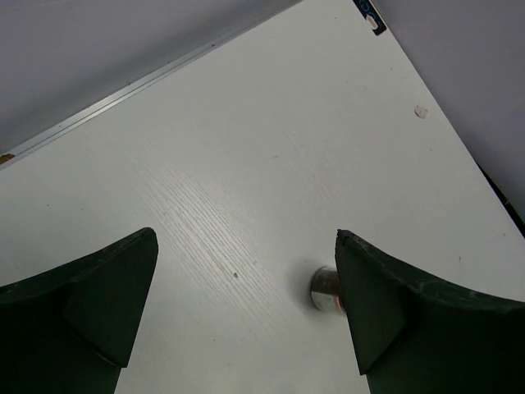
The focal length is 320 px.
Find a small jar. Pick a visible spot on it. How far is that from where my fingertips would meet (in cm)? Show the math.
Where the fingertips would meet: at (244, 236), depth ~ 14.9 cm
Small jar: at (325, 285), depth ~ 40.6 cm
Ahead = object depth - fingertip depth = 40.6 - 14.9 = 25.7 cm
Right of the fingertips ~ 9.2 cm
Down from the fingertips ~ 9.1 cm
Total distance = sqrt(ahead**2 + right**2 + down**2) = sqrt(25.7**2 + 9.2**2 + 9.1**2) = 28.8 cm
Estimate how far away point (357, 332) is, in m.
0.12
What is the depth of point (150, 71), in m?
0.41
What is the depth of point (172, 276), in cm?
37.5
